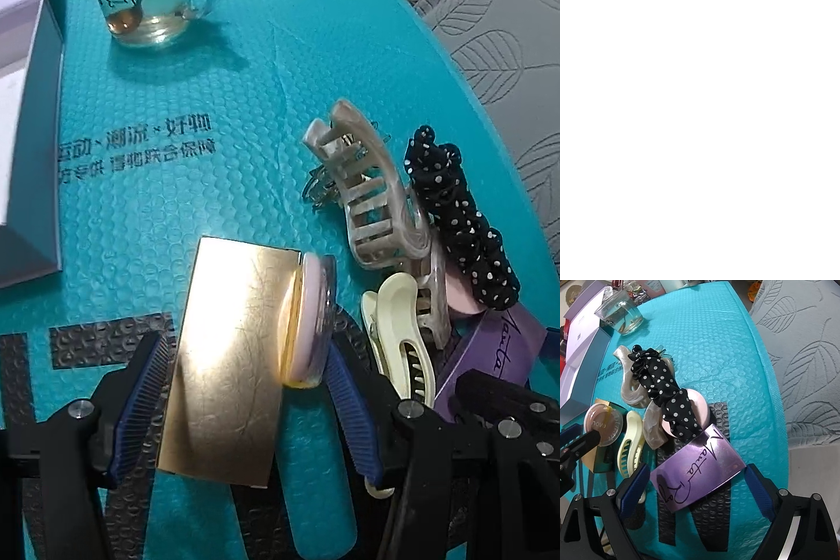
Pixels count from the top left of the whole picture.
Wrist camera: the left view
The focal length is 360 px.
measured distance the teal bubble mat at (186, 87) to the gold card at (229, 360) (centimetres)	19.1
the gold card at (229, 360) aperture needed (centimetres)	3.6
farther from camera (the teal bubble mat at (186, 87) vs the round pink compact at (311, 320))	teal bubble mat
